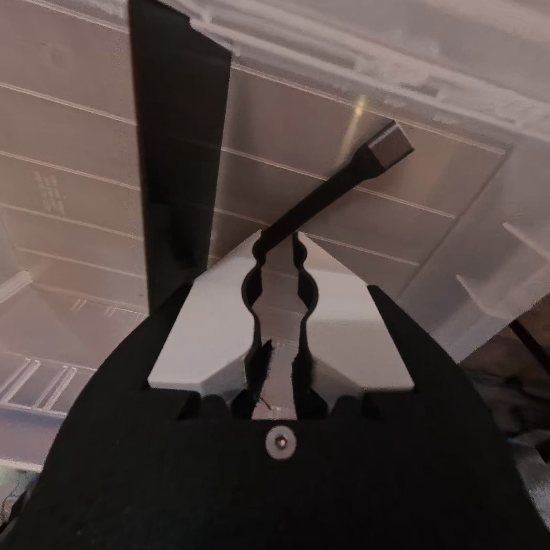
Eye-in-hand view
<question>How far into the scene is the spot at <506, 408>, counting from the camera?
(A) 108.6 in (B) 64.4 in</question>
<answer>B</answer>
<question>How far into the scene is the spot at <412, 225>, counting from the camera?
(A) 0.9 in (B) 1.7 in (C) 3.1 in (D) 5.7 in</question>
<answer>D</answer>
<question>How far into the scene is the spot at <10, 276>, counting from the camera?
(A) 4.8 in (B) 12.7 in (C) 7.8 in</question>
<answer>C</answer>
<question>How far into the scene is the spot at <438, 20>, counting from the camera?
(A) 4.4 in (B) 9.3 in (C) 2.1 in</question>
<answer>C</answer>
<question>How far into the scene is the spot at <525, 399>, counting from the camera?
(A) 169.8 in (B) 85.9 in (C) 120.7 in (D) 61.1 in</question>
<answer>D</answer>
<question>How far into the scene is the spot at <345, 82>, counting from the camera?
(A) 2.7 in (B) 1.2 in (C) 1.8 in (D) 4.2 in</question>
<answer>D</answer>
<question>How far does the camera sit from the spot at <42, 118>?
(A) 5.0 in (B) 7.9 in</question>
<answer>A</answer>
